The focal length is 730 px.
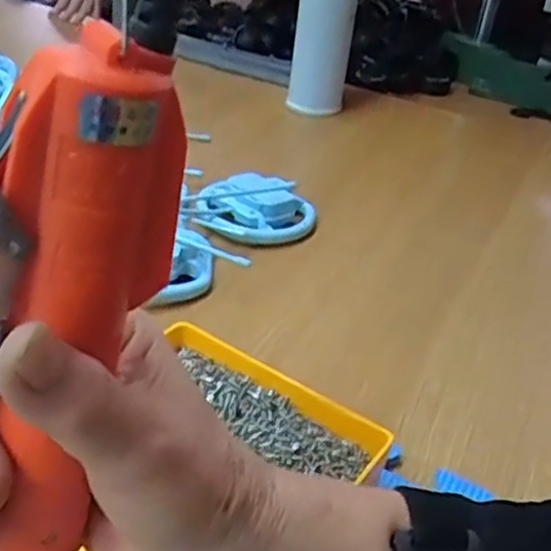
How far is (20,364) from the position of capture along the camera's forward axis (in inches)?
6.37

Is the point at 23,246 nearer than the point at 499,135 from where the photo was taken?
Yes

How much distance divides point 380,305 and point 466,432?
0.124 meters

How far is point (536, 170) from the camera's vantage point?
40.74 inches

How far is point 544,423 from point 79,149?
402mm

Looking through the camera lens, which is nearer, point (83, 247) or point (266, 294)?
point (83, 247)

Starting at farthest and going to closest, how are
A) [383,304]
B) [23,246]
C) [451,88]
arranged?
1. [451,88]
2. [383,304]
3. [23,246]

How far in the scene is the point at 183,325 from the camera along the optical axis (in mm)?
444

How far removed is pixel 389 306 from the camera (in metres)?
0.554

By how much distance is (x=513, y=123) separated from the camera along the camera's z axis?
3.443 ft

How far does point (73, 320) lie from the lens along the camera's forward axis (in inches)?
7.37

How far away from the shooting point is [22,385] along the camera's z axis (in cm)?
16.5

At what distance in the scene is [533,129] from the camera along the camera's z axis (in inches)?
41.32

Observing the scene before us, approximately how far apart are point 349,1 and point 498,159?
1.033ft

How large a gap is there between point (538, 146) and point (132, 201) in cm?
94.7

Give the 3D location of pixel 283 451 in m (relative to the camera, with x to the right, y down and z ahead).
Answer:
(0.004, 0.092, 0.384)

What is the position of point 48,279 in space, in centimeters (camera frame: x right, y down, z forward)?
(-5.7, 0.1, 18.0)

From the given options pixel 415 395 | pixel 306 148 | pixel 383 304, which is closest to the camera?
pixel 415 395

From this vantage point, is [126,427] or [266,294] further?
[266,294]

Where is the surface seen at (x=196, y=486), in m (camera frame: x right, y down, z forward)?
(-0.023, 0.060, 0.209)

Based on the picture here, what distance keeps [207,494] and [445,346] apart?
1.138 feet

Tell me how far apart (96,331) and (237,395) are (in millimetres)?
225

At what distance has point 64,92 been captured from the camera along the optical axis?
161mm
